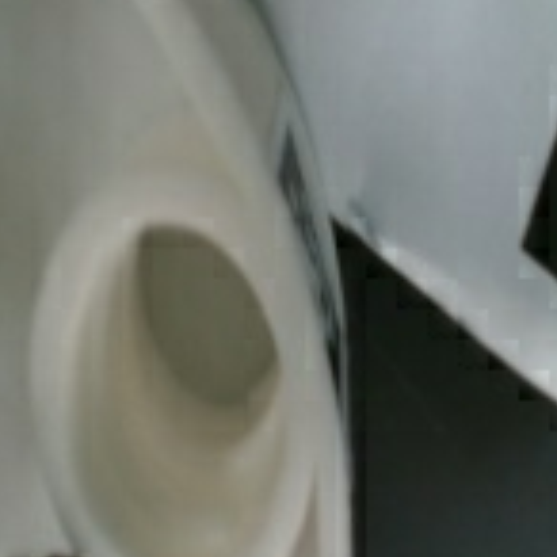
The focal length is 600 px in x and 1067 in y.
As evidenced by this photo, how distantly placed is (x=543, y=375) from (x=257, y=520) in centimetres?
5.2

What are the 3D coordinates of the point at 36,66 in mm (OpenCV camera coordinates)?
(-33, -16, 87)

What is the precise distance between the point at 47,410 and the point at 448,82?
61mm

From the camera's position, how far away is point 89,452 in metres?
0.08

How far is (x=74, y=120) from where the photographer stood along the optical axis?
0.09 metres

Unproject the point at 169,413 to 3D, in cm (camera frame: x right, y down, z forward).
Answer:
(-1.6, 1.2, 9.4)

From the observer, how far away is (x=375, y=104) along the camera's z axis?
0.09m

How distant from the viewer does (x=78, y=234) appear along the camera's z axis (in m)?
0.07

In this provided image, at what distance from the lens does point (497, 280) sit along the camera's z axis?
96 mm

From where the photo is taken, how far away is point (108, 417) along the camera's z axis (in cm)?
8.1

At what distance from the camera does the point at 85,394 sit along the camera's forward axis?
0.08 meters

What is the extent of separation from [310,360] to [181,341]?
3.6 centimetres

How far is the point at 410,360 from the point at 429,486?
0.047 ft

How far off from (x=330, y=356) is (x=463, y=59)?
37 millimetres

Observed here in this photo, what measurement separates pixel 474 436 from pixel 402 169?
3.0 cm

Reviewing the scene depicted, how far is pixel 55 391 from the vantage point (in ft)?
0.24

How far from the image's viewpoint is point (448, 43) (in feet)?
0.29

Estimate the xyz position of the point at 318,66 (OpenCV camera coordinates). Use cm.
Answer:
(0.6, -1.8, 9.2)
